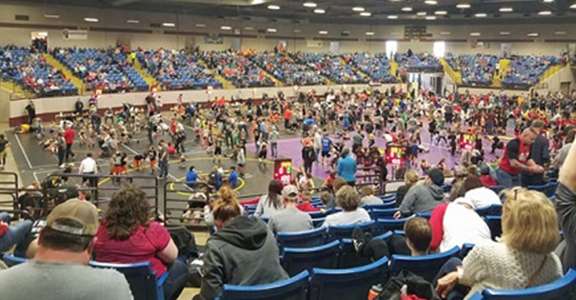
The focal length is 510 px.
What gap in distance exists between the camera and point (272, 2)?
37094mm

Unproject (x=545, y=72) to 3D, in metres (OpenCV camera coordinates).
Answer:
(24.02, -7.21, 47.53)

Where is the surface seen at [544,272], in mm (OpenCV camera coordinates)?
(1542, 739, 3062)

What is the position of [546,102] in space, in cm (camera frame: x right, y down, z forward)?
(1854, -342, 3656)

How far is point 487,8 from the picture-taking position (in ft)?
158

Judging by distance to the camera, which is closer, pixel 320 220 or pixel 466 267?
pixel 466 267

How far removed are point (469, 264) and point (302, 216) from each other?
313 centimetres

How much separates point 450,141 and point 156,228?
70.7ft

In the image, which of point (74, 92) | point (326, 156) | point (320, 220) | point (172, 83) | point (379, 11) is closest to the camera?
point (320, 220)

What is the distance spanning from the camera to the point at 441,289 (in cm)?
351

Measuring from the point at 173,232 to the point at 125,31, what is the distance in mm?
40692

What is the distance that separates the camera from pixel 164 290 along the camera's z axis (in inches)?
176

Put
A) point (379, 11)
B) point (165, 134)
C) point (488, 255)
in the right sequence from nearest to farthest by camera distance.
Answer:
1. point (488, 255)
2. point (165, 134)
3. point (379, 11)

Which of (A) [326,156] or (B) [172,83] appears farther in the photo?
(B) [172,83]

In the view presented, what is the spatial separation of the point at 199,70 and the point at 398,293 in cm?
4043

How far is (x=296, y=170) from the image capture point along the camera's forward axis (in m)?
20.4

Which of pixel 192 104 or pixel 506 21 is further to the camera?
pixel 506 21

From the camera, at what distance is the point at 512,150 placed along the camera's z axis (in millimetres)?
8812

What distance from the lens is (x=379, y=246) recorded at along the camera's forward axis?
4.67 meters

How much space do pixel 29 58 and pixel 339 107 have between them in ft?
67.3

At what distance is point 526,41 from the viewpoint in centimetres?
5484

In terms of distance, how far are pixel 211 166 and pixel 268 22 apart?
35.0 meters

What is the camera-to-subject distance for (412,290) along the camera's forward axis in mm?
3160
